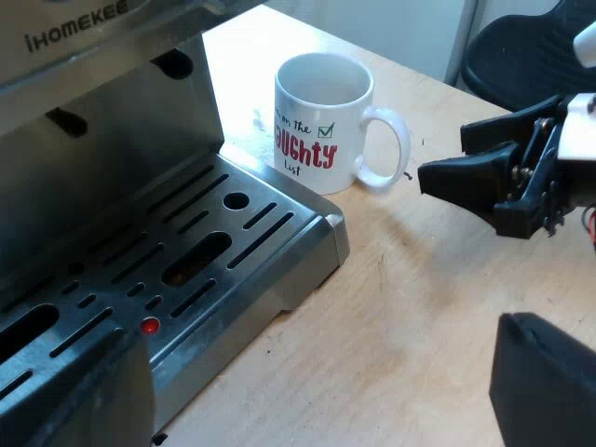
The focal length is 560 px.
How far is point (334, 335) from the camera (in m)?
0.400
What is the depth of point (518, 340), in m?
0.107
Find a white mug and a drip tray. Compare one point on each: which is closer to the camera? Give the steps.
White mug: at (326, 112), depth: about 43.0 cm
Drip tray: at (199, 260), depth: about 37.2 cm
Depths: 37.2 < 43.0
Closer to the camera: drip tray
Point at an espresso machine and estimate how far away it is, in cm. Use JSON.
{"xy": [154, 251], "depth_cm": 37.1}
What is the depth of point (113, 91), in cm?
34.1
